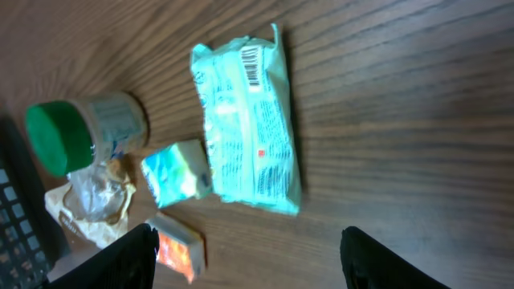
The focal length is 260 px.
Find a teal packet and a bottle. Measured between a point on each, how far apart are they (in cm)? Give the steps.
Teal packet: pixel (239, 71), depth ≈ 16.9 cm
Bottle: pixel (88, 129), depth ≈ 22.6 cm
Gap across the image ≈ 14.0 cm
Depth gap = 22.6 - 16.9 = 5.7 cm
Straight-line distance = √(gap across the image² + depth gap²) = √(14.0² + 5.7²) = 15.1 cm
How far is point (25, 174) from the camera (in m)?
0.526
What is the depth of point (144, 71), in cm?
25.6
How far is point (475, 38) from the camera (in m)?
0.121
